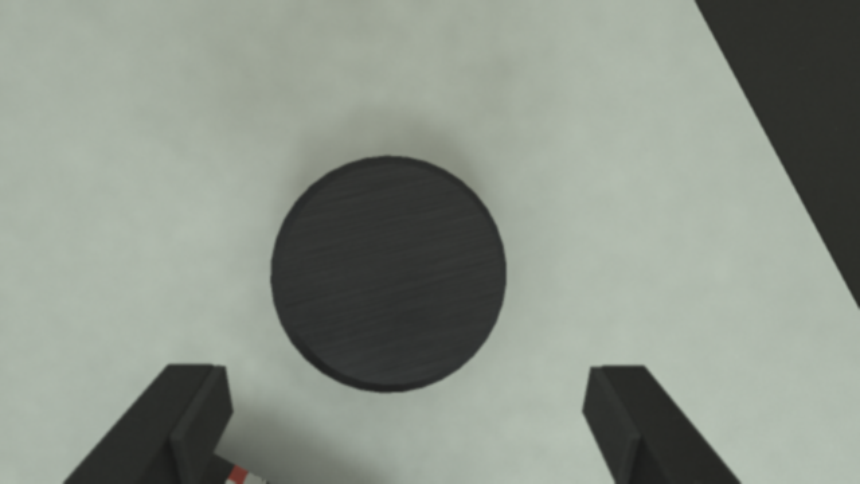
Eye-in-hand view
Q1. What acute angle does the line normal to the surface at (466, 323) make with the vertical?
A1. 0 degrees.

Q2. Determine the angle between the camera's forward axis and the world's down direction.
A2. 11 degrees.

